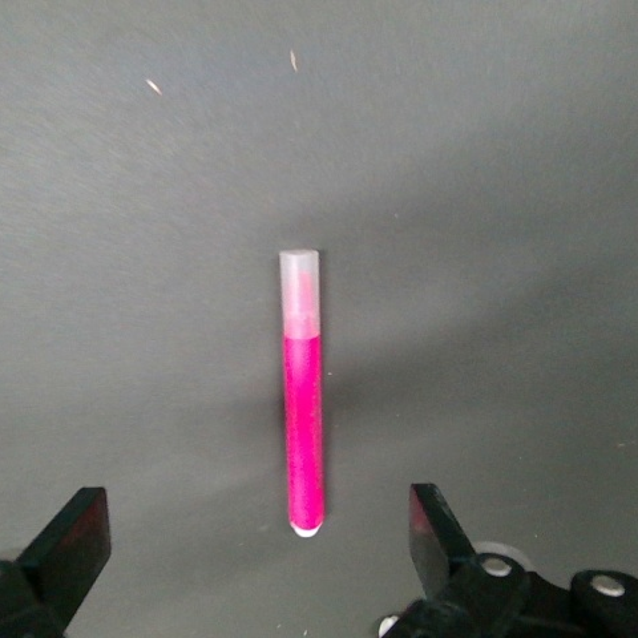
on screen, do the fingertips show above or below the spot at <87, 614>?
In the camera image, the fingertips are above the spot at <87, 614>.
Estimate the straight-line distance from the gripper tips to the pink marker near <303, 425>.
Looks like 2.6 inches.
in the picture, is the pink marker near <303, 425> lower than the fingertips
No.
